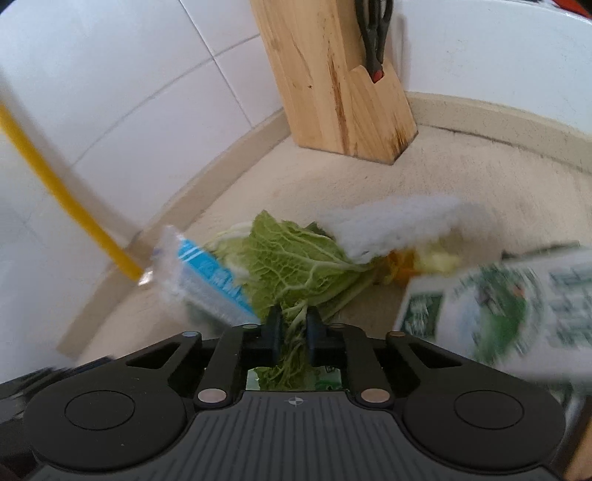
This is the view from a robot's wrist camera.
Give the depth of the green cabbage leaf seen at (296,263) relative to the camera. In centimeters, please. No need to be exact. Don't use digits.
Seventeen centimetres.

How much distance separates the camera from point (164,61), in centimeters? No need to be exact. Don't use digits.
Twenty-six centimetres.

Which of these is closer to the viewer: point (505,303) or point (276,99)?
Point (505,303).

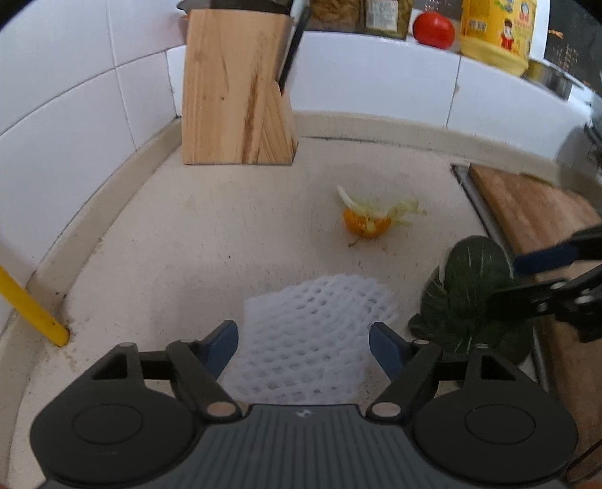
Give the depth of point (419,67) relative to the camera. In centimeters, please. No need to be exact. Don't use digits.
Thirty-one centimetres.

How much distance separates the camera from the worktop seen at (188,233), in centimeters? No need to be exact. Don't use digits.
Twenty-six centimetres.

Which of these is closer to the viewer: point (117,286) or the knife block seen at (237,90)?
Point (117,286).

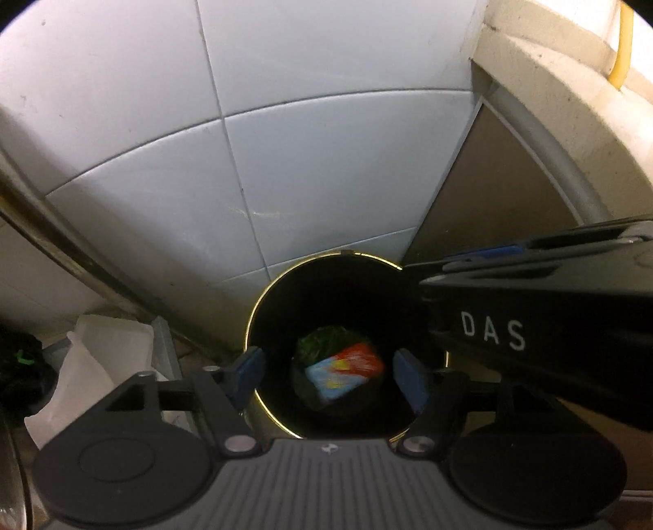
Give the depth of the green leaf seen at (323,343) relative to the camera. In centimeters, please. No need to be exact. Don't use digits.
Fifty-two centimetres.

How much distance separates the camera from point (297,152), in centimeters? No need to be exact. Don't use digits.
Twenty-four centimetres.

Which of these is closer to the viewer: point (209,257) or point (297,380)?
Point (209,257).

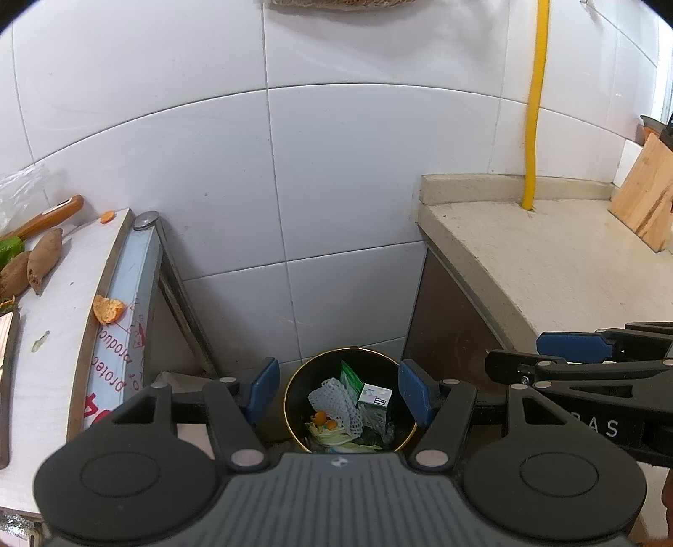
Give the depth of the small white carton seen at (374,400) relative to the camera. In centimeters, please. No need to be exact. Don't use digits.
Fifty-one centimetres.

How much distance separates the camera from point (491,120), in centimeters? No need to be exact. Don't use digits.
Thirty-six centimetres.

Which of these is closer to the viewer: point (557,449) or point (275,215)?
Point (557,449).

